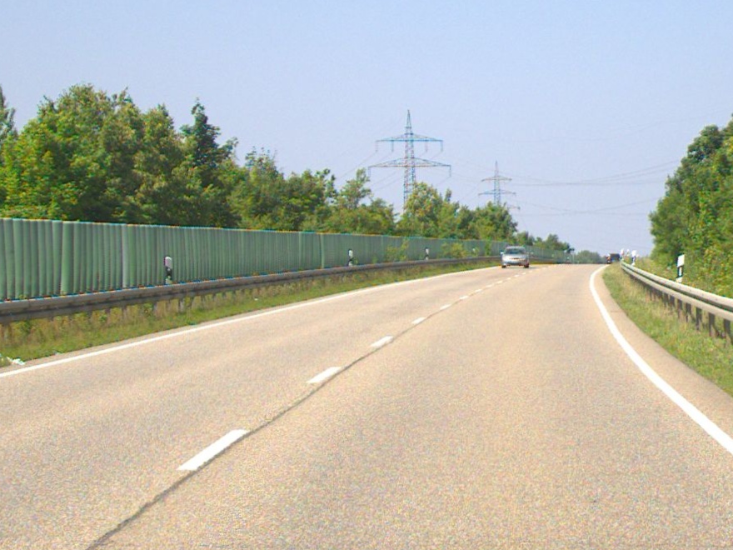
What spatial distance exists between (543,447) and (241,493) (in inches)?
170

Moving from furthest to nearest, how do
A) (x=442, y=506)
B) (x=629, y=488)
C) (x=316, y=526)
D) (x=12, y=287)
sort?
1. (x=12, y=287)
2. (x=629, y=488)
3. (x=442, y=506)
4. (x=316, y=526)

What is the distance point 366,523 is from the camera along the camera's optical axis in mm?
15221

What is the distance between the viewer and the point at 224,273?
214ft

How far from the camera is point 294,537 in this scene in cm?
1453

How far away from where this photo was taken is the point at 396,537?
14.5 meters

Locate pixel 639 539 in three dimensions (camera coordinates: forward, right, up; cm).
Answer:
(1430, 137, -132)

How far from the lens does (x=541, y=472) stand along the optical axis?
60.8 ft

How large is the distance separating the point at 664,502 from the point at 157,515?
2.94m

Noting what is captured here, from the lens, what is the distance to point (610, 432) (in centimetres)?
2231

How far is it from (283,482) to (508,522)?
8.99ft

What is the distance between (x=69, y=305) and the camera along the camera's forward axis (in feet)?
144

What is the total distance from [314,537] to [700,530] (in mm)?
2031

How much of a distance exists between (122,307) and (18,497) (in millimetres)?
34149

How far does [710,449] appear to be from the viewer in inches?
799

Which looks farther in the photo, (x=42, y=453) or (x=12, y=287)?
(x=12, y=287)

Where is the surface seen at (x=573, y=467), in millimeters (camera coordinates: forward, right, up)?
(18912, 1376, -1268)

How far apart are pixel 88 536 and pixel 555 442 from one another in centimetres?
723

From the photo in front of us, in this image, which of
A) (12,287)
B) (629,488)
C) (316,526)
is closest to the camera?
(316,526)

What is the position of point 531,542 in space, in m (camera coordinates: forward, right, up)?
(14.07, 0.82, -1.32)

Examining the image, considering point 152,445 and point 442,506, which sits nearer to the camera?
point 442,506

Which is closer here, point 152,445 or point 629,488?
point 629,488

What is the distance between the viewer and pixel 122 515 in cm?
1558
